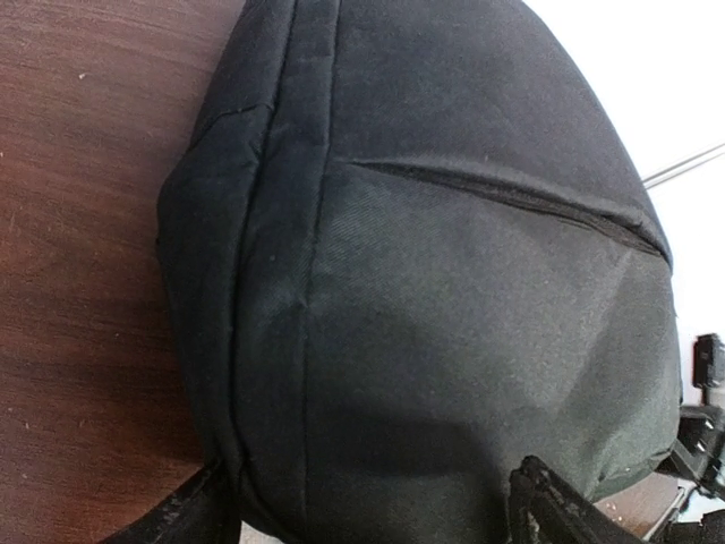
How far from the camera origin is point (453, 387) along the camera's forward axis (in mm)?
98

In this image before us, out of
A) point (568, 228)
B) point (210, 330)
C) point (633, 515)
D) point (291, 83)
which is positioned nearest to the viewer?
point (210, 330)

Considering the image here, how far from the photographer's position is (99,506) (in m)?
0.105

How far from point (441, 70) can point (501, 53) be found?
1.69 inches

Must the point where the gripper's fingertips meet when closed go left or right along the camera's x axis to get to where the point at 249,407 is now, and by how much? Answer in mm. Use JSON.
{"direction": "left", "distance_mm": 29}

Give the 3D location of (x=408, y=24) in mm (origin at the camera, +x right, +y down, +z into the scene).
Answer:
(14, -102, 126)

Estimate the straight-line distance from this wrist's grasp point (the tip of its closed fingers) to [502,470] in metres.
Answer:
0.037

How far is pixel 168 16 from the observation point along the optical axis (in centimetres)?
18.3

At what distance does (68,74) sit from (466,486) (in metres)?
0.256

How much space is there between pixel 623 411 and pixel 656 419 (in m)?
0.038

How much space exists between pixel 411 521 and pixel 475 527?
0.066 ft

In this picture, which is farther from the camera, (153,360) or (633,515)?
(633,515)

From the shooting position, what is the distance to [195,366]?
8.5 cm

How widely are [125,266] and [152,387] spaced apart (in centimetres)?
5.2

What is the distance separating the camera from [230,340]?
83mm

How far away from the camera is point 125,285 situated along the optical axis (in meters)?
0.139

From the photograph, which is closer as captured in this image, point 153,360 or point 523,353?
point 523,353

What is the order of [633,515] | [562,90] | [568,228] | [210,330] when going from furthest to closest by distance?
[633,515] > [562,90] > [568,228] > [210,330]

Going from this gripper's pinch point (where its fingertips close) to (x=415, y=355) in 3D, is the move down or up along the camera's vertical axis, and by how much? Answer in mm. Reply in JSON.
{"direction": "up", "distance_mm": 35}

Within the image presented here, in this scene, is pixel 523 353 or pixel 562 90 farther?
pixel 562 90

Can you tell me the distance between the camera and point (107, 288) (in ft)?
0.437

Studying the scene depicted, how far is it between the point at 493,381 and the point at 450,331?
20 mm

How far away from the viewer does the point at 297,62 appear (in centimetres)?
11.1

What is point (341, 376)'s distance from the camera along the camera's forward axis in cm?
8.9

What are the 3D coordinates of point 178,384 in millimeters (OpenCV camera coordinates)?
(-81, 42, 141)

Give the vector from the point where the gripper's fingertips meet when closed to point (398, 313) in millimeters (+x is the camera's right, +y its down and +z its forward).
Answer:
(6, -45, 4)

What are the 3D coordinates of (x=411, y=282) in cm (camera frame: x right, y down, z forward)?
(1.0, 0.0, 10.0)
